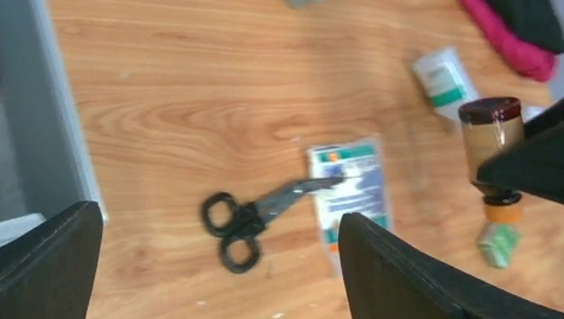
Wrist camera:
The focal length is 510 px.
How far is the medicine kit near (45,110) away from the surface at (94,48)? Round it.
14 cm
So how much further back is the surface at (295,129) than the medicine kit near (45,110), then? Round it.
23 cm
Distance from camera to the surface at (385,27) minus distance to the surface at (273,142): what is it? Round it.
14 cm
How far away from the viewer does the surface at (94,48) sit? Round it.
35 cm
I want to know how far the surface at (163,154) is from the camera. Round it.
37 cm
Guess how far the surface at (352,147) is from the lens. Round it.
48 cm
From the viewpoint of this shot, is the surface at (416,122) under 100 cm away?
yes
What is the Euclidean distance between the surface at (385,27) and the surface at (163,154)? Round it.
32 cm
